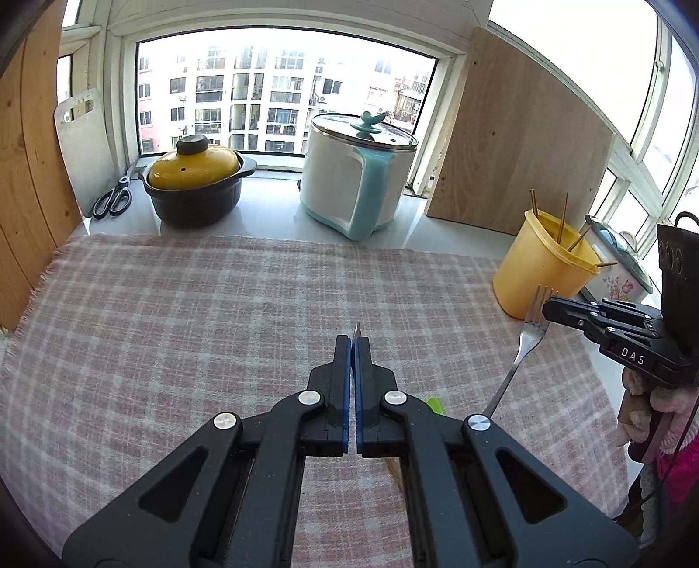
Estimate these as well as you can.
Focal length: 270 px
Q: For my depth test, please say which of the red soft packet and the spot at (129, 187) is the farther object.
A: no red soft packet visible
Q: How far does the camera sit from the lidded pot near (197, 186)? (in millimetres)
A: 301
Q: Locate the fork and estimate the distance from the camera (millimetres).
A: (531, 332), 197mm
Q: Find the depth of the spot at (330, 160). (in millimetres)
A: 341
